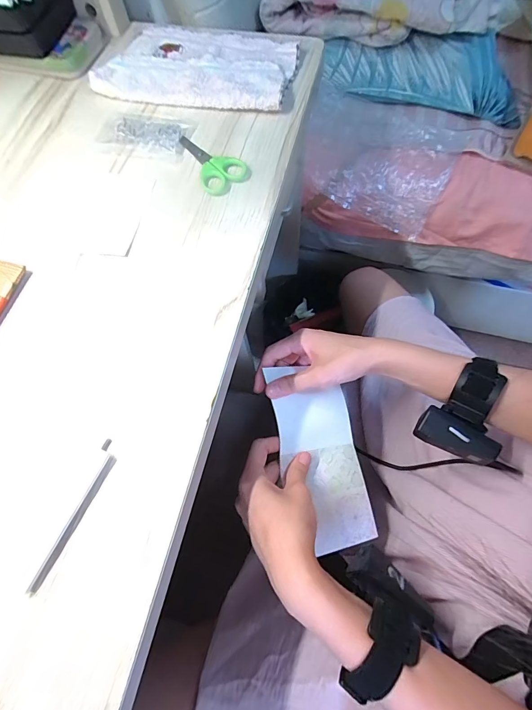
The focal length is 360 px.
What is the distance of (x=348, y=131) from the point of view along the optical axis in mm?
673

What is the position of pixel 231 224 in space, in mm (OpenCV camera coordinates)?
(-34, -127, 351)

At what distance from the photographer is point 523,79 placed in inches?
29.46

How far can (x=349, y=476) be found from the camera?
0.399m

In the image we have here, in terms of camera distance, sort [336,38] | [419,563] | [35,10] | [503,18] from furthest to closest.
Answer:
[503,18]
[336,38]
[35,10]
[419,563]

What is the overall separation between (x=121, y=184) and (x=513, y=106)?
2.584ft

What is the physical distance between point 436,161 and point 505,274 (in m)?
0.282

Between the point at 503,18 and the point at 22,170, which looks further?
the point at 503,18

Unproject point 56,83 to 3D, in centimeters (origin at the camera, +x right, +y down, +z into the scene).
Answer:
(-26.3, -34.1, 45.1)

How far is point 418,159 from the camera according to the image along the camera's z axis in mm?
644

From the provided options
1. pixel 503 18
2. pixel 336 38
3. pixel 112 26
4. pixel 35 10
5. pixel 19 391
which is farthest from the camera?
pixel 503 18

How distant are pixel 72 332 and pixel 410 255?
2.132 ft

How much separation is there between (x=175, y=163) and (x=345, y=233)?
434 mm

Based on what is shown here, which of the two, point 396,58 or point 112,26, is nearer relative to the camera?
point 112,26

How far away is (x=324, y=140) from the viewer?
649 mm

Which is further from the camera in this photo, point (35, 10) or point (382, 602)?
point (35, 10)

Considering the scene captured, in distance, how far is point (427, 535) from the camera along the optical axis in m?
0.374

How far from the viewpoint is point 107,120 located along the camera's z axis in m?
0.420

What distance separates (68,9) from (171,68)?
165mm

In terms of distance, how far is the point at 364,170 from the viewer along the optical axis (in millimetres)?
648

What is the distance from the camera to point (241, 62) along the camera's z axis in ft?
1.411

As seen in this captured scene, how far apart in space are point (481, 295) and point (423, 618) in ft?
2.801

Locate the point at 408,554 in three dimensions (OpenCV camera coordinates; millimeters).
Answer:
(151, 212, 381)
